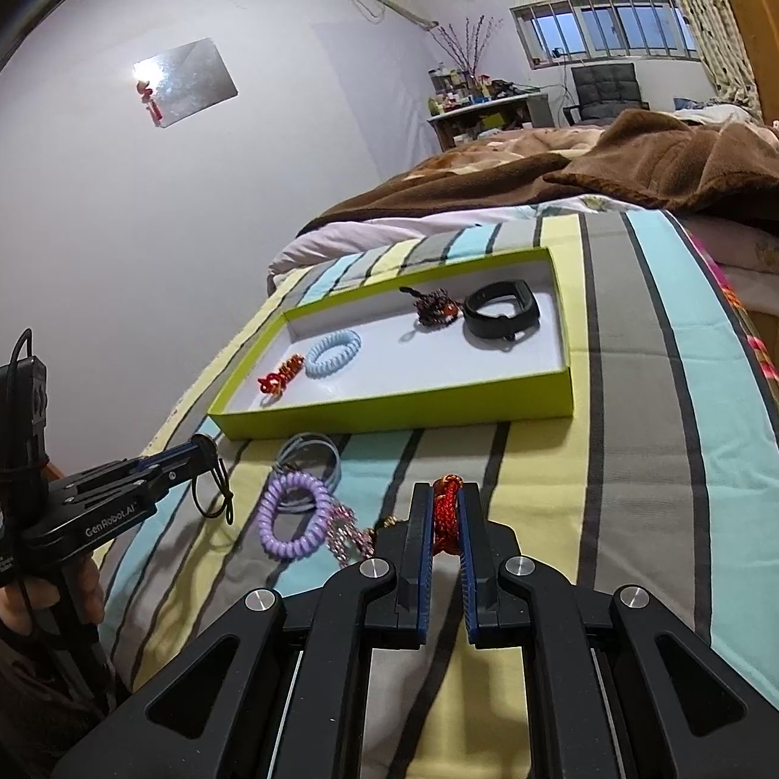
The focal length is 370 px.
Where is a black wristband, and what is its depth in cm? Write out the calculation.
Pixel: (486, 325)
Opposite edges: (467, 324), (535, 300)
Span in pixels = √((535 − 467)² + (324 − 300)²) = 72 px
Physical span ≈ 5.1 cm
Depth = focal length × physical span ÷ span in pixels = 370 × 5.1 ÷ 72 = 26.2 cm
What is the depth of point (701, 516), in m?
0.13
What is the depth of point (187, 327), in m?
1.13
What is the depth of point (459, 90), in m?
1.92
